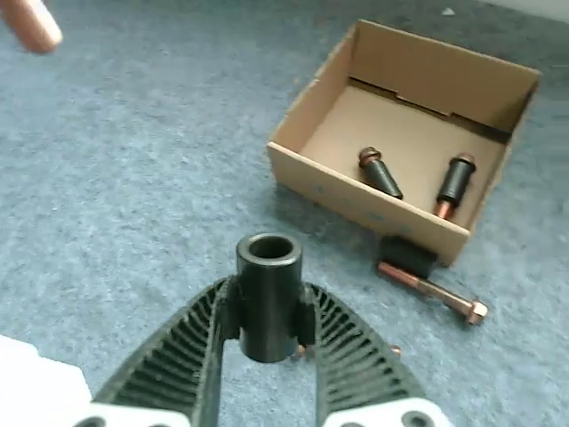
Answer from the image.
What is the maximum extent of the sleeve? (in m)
0.038 m
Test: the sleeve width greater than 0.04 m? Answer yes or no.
No
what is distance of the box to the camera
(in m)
0.272 m
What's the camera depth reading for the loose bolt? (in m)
0.269 m
